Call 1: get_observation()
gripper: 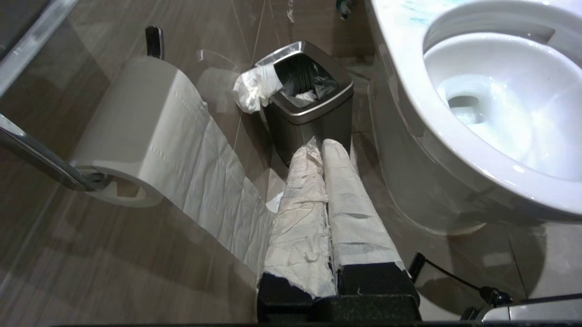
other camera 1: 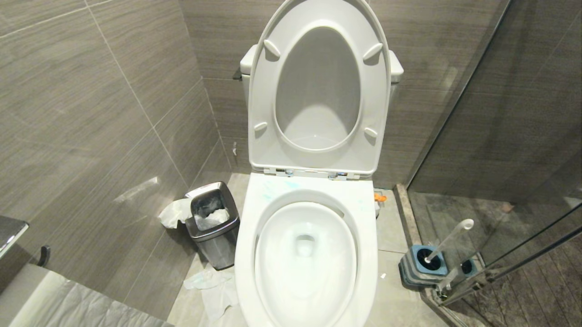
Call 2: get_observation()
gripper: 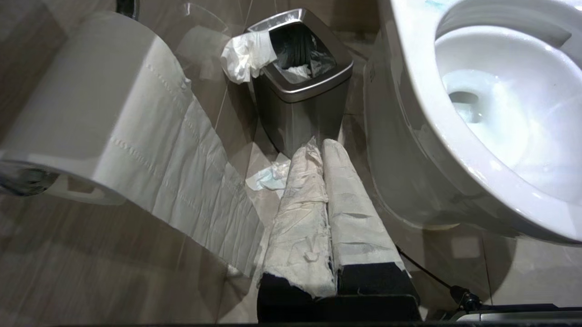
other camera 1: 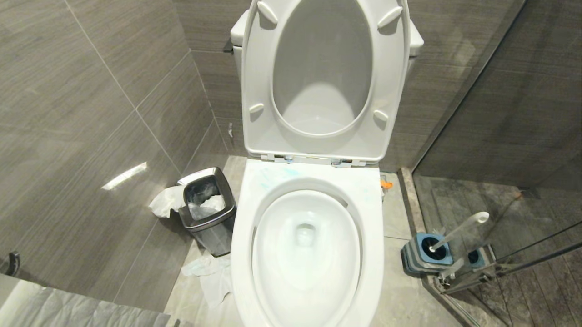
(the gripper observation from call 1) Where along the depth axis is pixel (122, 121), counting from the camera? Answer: roughly 205 millimeters
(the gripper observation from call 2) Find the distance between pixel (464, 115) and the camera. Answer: roughly 637 millimeters
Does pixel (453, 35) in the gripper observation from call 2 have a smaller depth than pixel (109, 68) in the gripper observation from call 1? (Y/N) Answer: N
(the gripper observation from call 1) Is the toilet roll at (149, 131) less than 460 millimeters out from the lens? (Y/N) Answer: Y
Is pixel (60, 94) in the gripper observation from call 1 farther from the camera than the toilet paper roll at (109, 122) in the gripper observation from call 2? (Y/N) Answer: Y
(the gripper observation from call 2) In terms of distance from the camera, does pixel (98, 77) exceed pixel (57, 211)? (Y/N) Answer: N
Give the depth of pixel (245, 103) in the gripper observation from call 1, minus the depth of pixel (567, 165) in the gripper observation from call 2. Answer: 196 millimeters
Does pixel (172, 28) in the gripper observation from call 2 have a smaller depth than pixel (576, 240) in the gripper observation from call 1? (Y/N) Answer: Y
